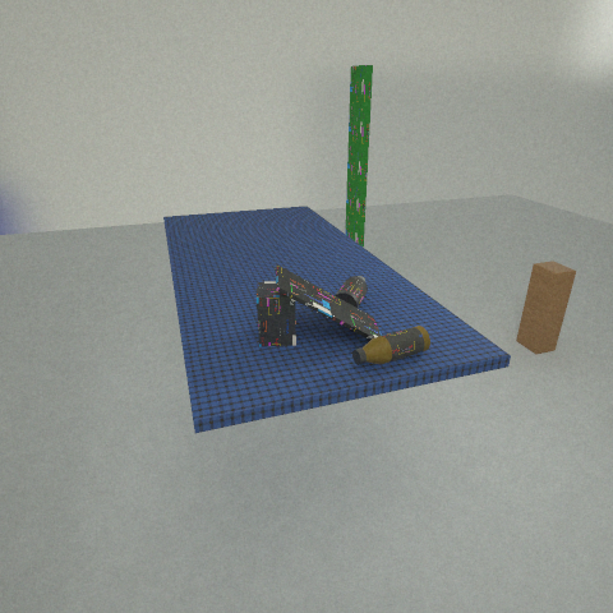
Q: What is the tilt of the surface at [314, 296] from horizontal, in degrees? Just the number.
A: 32
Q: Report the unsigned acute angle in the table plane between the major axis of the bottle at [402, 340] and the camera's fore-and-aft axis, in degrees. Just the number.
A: 63
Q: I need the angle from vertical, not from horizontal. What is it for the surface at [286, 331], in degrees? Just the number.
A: 0
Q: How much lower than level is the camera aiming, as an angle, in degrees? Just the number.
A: 26
